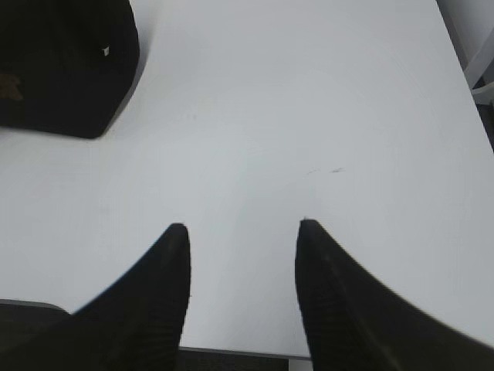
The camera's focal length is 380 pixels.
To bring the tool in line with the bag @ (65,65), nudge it left.
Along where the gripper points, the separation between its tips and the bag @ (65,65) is 24.2 centimeters.
